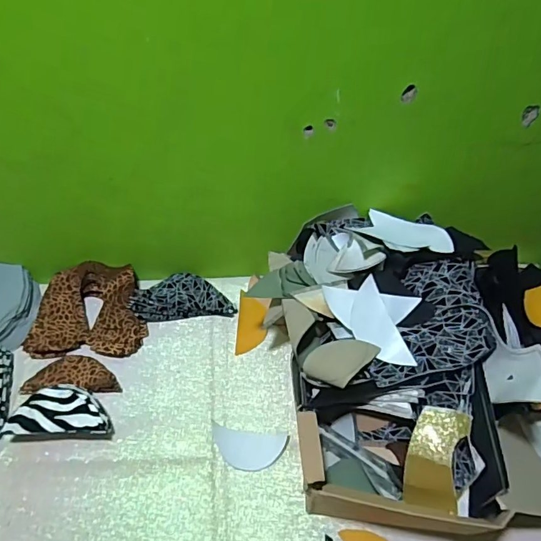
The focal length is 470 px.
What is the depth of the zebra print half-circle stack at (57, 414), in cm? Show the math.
Edges: (1, 430), (114, 429)
Physical span ≈ 14.1 cm
Span in the image = √((114 - 1)² + (430 - 429)²) = 113 px
Depth = focal length · physical span / span in the image = 470 · 14.1 / 113 = 58.6 cm
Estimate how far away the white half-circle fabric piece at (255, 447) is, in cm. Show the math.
Edges: (212, 431), (288, 443)
Physical span ≈ 9.4 cm
Span in the image = √((288 - 212)² + (443 - 431)²) = 77 px
Depth = focal length · physical span / span in the image = 470 · 9.4 / 77 = 57.4 cm
